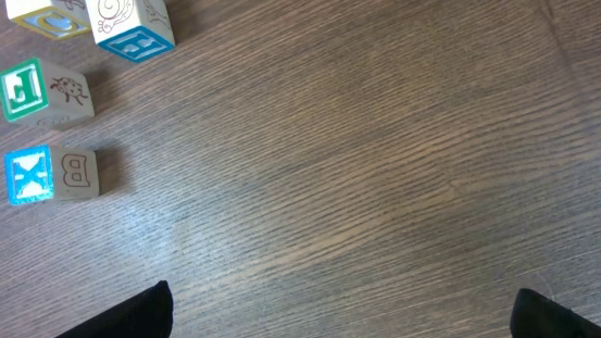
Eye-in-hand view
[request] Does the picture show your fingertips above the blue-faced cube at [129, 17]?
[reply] no
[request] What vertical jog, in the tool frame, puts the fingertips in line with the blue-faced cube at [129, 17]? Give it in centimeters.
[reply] 7.0 cm up
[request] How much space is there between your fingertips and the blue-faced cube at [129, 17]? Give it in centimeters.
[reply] 19.0 cm
